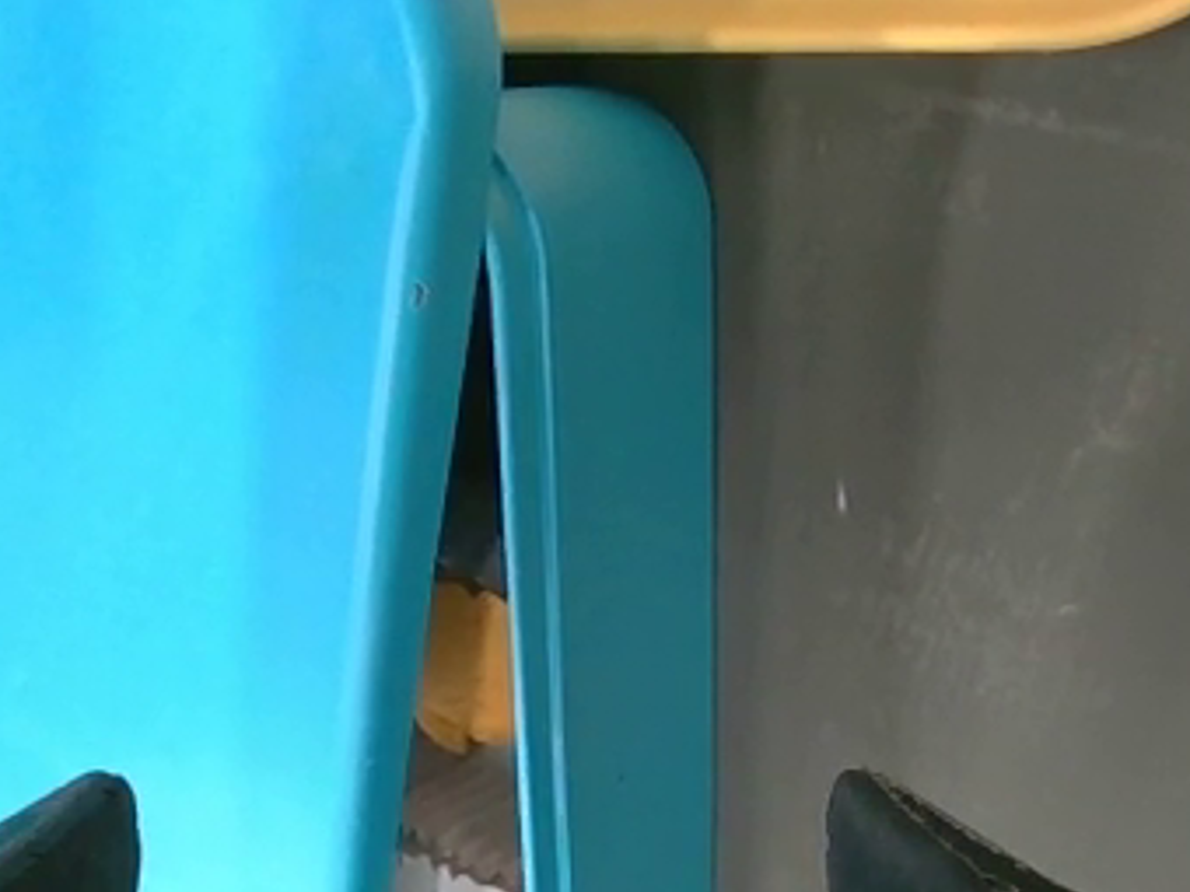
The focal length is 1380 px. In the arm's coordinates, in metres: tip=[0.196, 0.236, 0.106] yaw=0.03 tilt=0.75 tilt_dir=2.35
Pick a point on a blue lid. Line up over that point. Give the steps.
Blue lid: at (89, 134)
Spot straight below the gripper: (799, 571)
Gap right in the picture ≈ -0.084 m
Gap up in the picture ≈ 0.068 m
Picture right, in the arm's axes = (cos(yaw), sin(yaw)) = (cos(0.03), sin(0.03)) = (1.000, 0.030)
Picture up, in the arm's axes = (-sin(yaw), cos(yaw)) = (-0.030, 1.000)
Move = gap right × picture right + gap up × picture up = -0.084 × (1.000, 0.030) + 0.068 × (-0.030, 1.000) = (-0.086, 0.065) m
New position = tip + move = (0.196, 0.236) + (-0.086, 0.065) = (0.110, 0.301) m
Distance to move = √((-0.086)² + 0.065²) = 0.108 m
Lined up before moving (within 0.02 m)? 0.108 ≥ 0.02, so no
